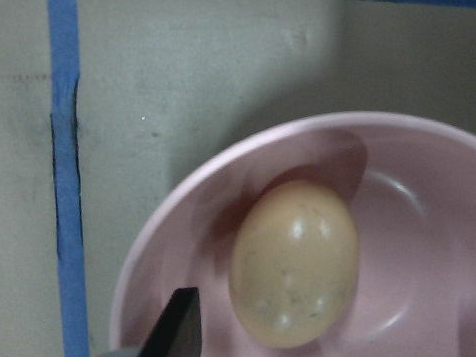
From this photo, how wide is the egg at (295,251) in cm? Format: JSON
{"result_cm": 4.1}
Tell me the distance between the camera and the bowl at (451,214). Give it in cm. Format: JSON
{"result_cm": 16.2}
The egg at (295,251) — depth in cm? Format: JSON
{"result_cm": 14.2}
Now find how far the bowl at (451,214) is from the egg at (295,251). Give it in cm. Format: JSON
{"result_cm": 5.9}
